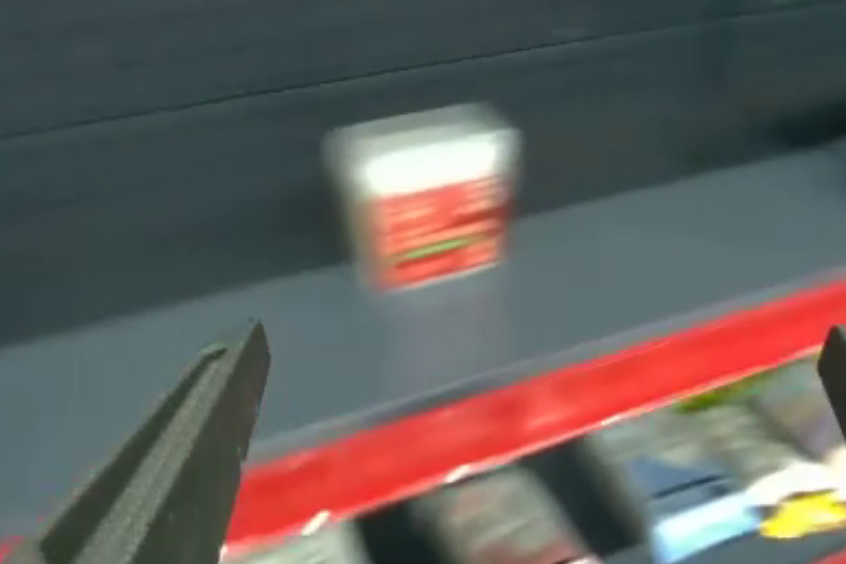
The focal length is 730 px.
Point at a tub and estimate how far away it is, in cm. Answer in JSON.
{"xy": [426, 194], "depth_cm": 41.2}
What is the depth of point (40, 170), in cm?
52.7
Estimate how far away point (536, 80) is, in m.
0.629
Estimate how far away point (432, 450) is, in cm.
39.0
